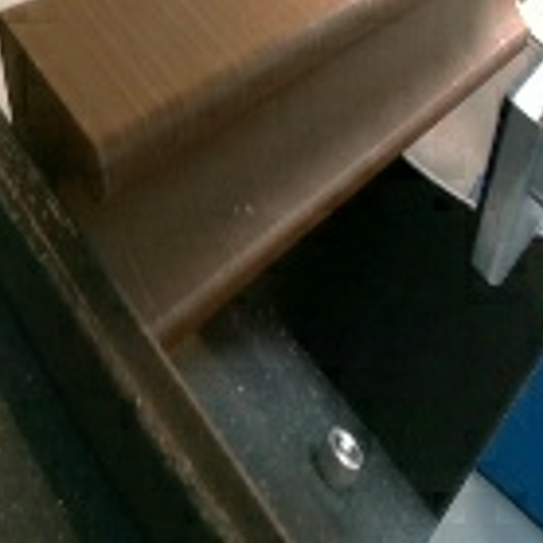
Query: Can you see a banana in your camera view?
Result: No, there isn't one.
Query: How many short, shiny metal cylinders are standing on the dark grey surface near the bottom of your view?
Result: There is one short metal cylinder.
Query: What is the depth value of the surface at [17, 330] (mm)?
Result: 125
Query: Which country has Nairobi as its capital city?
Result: Nairobi is the capital city of Kenya.
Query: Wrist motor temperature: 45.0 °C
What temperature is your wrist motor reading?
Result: 45.0 °C
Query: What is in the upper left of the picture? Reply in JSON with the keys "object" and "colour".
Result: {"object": "stepped block with a rounded edge", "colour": "brown"}
